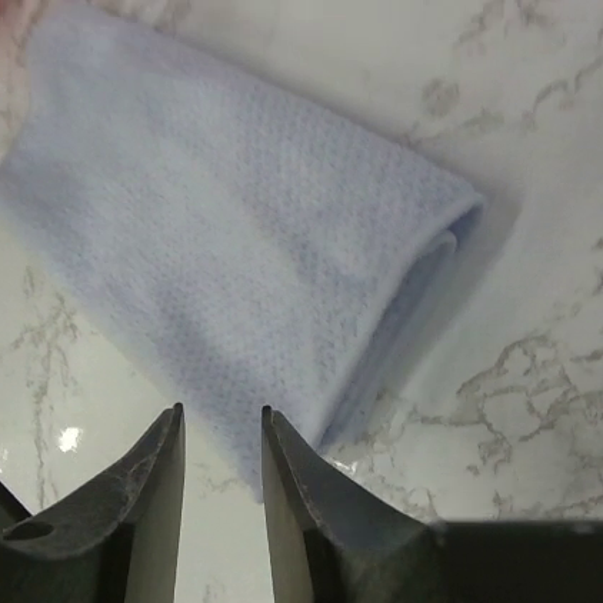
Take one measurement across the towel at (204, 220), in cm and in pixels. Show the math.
Physical size ≈ 13.5 cm
Endpoints: (133, 361), (273, 86)
Size in the image = √((273 − 133)² + (361 − 86)²) = 309 px
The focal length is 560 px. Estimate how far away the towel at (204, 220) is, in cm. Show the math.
Distance = focal length × physical size / size in the image = 560 × 13.5 / 309 = 24.5 cm
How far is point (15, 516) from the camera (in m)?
0.364
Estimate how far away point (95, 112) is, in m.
0.280
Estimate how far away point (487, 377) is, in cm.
18.5
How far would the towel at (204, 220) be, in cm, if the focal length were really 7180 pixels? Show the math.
Distance = focal length × physical size / size in the image = 7180 × 13.5 / 309 = 313.7 cm
